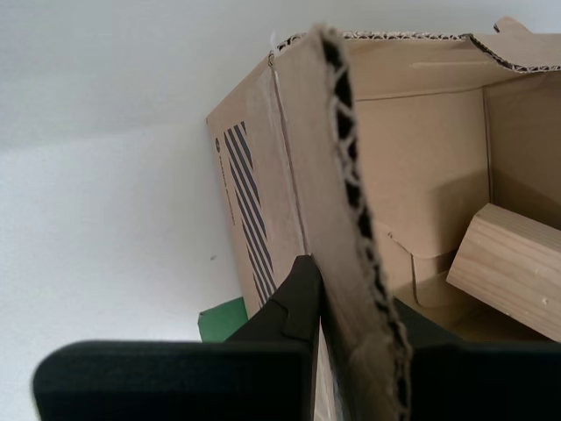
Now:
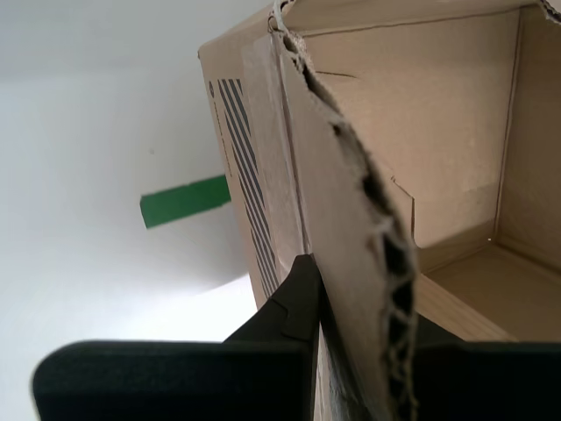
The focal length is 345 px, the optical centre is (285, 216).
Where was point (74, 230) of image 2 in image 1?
[145, 318]
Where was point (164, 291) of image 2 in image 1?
hidden
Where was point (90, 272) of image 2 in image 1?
hidden
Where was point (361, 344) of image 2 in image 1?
on the gripper
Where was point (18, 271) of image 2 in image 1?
hidden
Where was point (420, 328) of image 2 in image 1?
on the gripper
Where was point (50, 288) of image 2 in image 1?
hidden
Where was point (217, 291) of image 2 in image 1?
hidden
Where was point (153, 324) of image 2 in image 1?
hidden
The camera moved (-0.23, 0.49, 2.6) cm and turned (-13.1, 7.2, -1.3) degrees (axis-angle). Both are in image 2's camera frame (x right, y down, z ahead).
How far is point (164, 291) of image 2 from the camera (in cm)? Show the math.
Same point in image 1: hidden, so can't triangulate
Depth by eye ≈ 20.3 cm
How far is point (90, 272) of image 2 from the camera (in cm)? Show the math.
Same point in image 1: hidden, so can't triangulate
Depth by eye ≈ 17.7 cm
